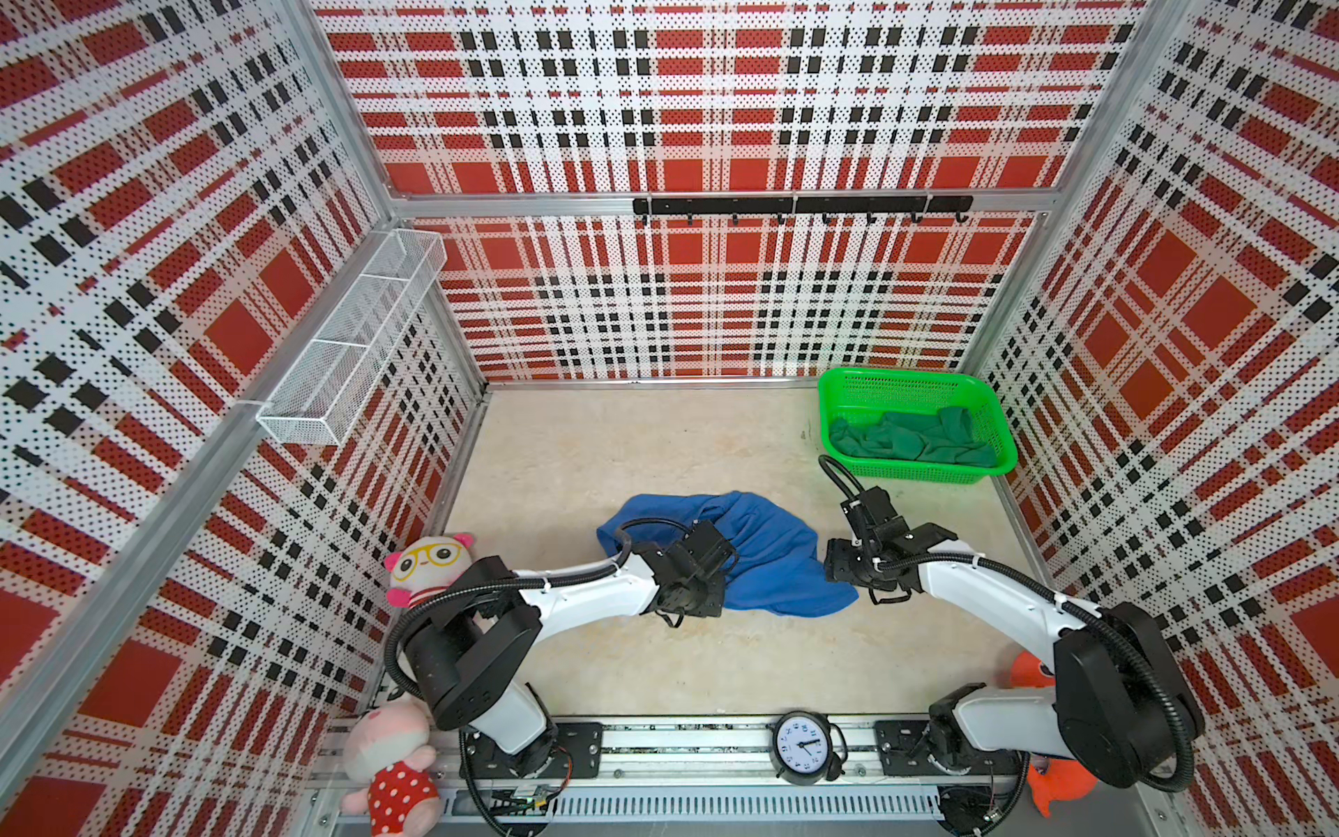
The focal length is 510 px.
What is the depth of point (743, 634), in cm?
85.8
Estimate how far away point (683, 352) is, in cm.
124.3
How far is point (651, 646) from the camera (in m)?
0.855
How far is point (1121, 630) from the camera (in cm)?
46.2
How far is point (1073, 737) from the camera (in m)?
0.453
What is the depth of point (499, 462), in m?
1.096
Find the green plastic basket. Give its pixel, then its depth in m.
(927, 427), 1.120 m
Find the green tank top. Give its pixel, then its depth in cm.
(945, 436), 110.9 cm
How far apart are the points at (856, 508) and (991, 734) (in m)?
0.298
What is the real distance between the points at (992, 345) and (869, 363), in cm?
26.3
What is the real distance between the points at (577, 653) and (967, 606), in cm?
59.9
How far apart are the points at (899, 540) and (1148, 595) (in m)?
0.448
